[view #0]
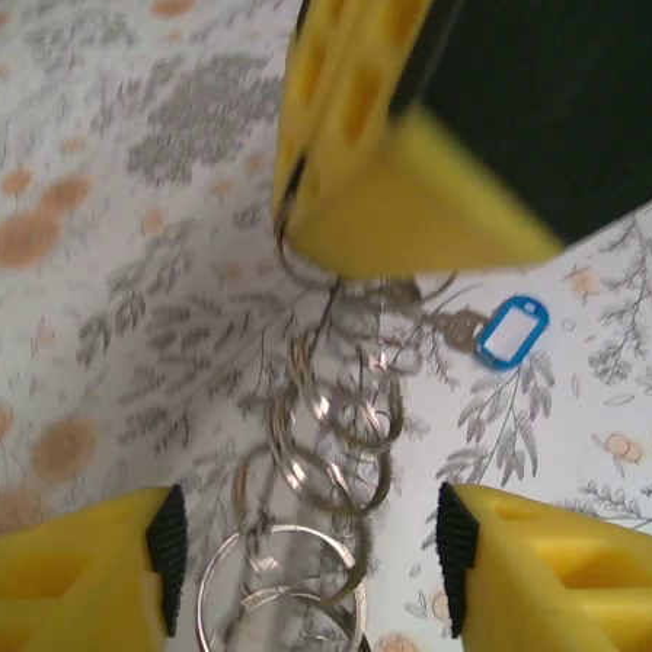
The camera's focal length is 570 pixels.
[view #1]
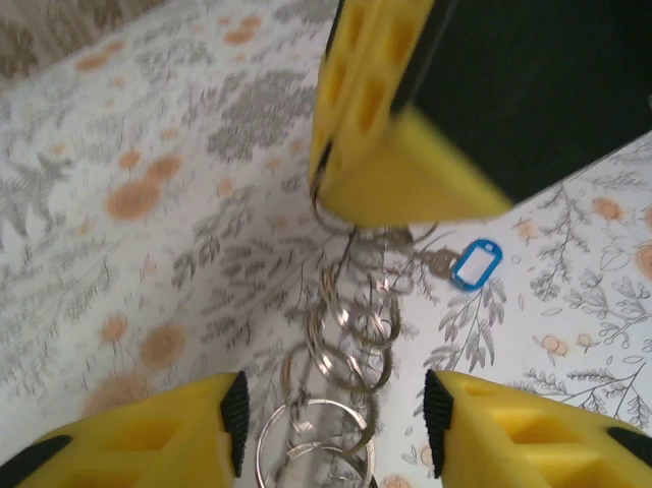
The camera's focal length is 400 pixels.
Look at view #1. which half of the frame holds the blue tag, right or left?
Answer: right
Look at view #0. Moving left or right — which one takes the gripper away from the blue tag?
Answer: left
